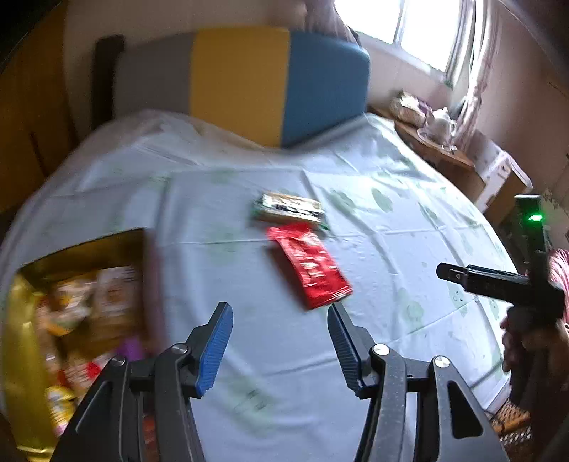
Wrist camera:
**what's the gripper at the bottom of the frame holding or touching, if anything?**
Nothing, the jaws are empty

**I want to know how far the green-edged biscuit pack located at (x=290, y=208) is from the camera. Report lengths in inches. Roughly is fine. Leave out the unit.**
12

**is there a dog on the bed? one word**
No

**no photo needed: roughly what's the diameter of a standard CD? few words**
About 12 cm

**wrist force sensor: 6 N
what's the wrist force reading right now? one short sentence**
The wrist force sensor reads 6 N.

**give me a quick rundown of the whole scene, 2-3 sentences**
A bed with a pale patterned sheet and a multicoloured panelled headboard fills most of the view, with two packets lying on it. An olive-coloured bin of assorted packets sits at the left, and a small table stands near a window at the back right. Black gripper jaws show at the bottom, and another dark gripper-like device comes in from the right.

